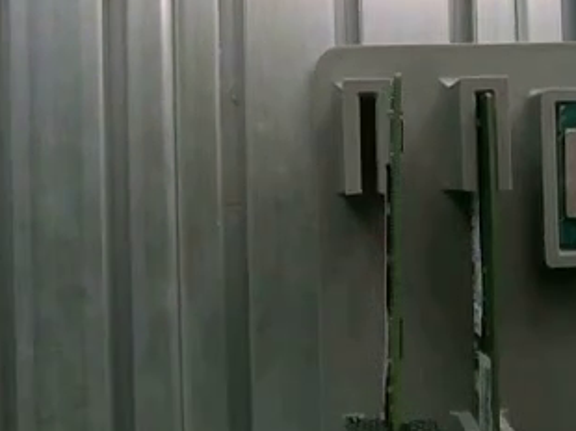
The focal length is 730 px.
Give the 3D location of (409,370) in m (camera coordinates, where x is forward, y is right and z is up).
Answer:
(0.244, 0.041, -0.051)

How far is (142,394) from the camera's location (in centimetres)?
25.7

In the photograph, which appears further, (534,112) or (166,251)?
(166,251)

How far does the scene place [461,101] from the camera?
0.711ft

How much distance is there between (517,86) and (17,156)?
17.0cm

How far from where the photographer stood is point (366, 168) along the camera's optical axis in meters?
0.23

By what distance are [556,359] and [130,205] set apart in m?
0.15

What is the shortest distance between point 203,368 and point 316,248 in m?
0.06

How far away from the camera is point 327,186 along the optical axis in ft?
0.81

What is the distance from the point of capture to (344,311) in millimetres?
247

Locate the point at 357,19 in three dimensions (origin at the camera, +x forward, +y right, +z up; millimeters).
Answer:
(249, 24, 68)

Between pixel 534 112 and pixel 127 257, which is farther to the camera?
pixel 127 257

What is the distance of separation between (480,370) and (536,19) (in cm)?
12.1

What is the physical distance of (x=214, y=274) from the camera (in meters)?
0.25

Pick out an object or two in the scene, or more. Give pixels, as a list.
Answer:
- ram (396,253)

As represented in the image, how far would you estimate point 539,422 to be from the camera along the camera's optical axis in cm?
24.4

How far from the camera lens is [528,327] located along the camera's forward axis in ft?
0.79

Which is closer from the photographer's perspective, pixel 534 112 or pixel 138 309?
pixel 534 112
